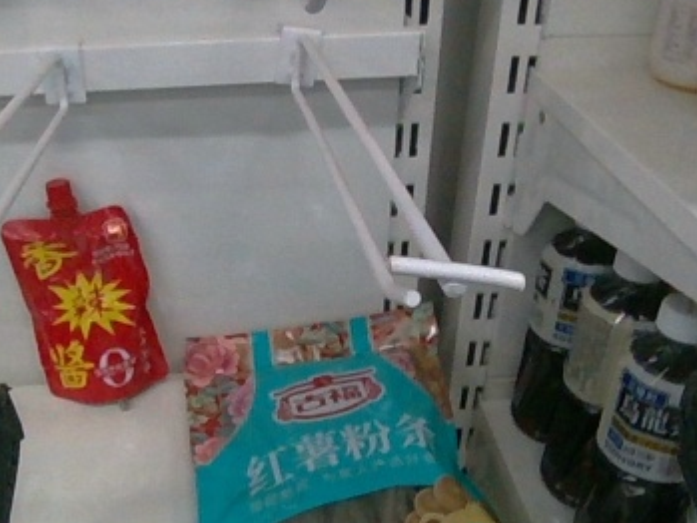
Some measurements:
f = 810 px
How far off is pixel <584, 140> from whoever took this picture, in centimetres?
49.3 cm
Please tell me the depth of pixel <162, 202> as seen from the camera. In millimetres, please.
563 mm
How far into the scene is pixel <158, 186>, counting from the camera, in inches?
21.9 in
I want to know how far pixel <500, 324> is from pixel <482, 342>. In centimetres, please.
2.3 cm
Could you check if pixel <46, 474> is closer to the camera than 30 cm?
No
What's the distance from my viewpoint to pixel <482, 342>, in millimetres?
697 mm
